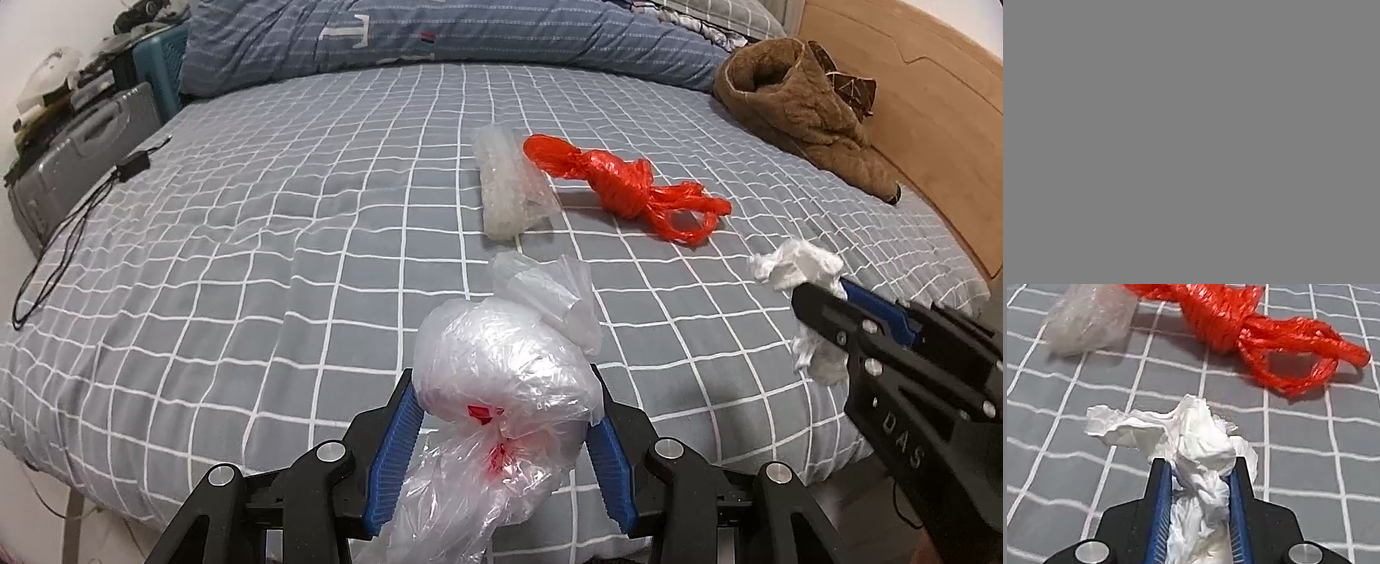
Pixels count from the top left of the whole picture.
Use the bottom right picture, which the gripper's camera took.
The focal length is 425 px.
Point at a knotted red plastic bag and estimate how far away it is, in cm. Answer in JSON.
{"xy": [1234, 327], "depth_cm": 32.1}
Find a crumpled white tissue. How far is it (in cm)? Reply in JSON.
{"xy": [1192, 513], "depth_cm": 10.6}
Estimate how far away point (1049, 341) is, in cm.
32.2
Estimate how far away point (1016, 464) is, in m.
0.246
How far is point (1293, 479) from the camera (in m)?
0.255
